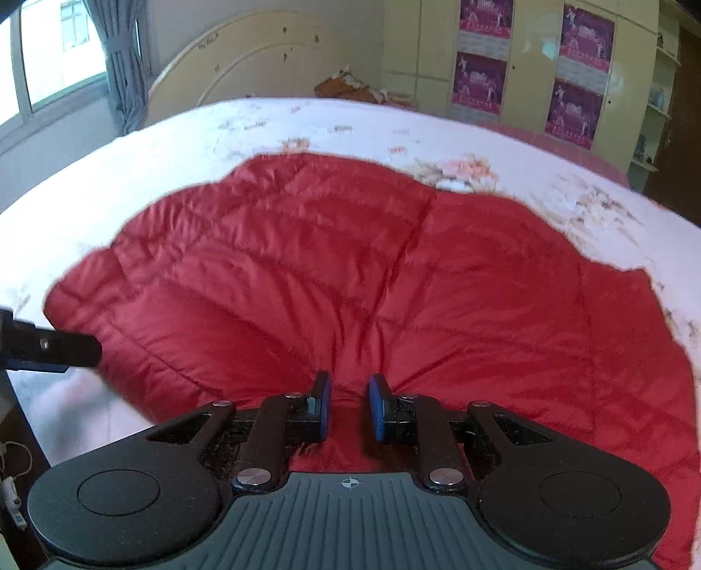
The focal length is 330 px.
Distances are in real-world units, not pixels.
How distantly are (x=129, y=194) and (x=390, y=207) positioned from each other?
1.252 ft

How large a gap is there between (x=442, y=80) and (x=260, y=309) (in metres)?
2.62

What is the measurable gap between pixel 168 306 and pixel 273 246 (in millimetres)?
72

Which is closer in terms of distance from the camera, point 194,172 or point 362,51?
point 194,172

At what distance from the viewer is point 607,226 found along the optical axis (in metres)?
0.34

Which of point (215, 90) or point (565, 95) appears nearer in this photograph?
point (215, 90)

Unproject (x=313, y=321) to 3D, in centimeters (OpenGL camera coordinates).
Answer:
(-2.0, -0.7, -15.9)

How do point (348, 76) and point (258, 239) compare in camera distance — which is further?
point (348, 76)

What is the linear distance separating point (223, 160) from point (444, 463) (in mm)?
488

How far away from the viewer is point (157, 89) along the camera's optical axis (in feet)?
2.85

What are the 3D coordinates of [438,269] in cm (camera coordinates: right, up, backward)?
(4.9, 2.1, -18.2)

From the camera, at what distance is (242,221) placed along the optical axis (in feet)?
0.68

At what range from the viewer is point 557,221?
0.33 metres

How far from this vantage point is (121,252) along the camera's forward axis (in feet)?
0.64

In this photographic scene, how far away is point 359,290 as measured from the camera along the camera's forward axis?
17.4 centimetres

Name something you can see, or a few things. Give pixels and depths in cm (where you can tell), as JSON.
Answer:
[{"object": "jacket", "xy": [351, 272], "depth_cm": 18.0}, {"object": "grey curtain", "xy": [118, 57]}, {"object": "cream headboard", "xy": [246, 57], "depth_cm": 111.6}]

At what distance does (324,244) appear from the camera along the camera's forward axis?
0.632ft

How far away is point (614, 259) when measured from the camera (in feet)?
0.93
